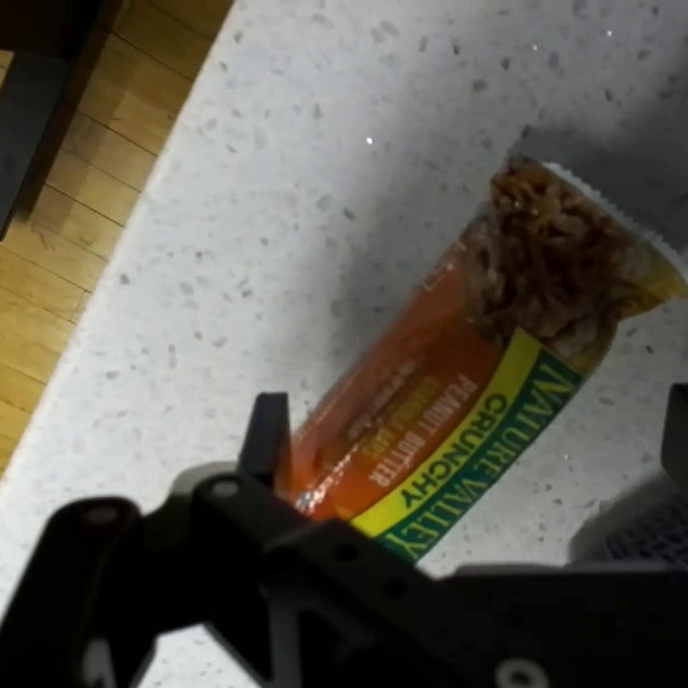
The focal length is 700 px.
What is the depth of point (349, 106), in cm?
16.2
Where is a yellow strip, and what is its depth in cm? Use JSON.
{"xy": [508, 378], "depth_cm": 14.7}
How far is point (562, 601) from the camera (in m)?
0.09
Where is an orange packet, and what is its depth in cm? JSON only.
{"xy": [415, 433], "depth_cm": 15.1}
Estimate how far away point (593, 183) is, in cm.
16.5
